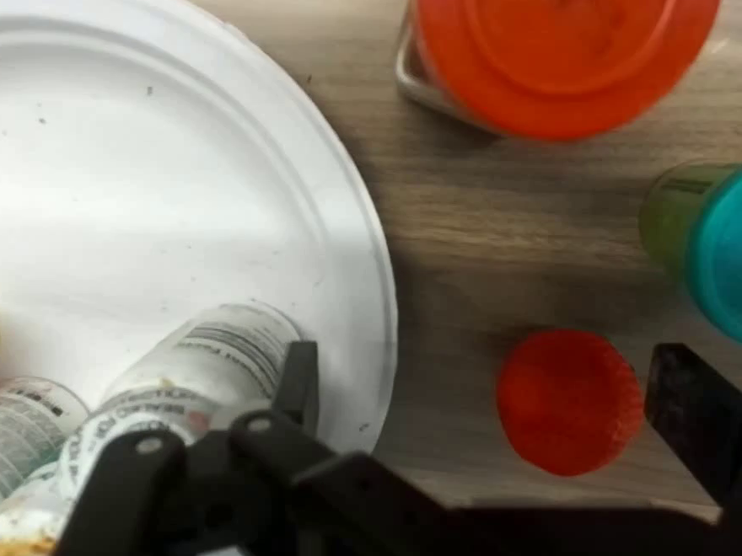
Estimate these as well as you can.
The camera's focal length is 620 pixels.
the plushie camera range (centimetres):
18
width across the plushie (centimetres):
4
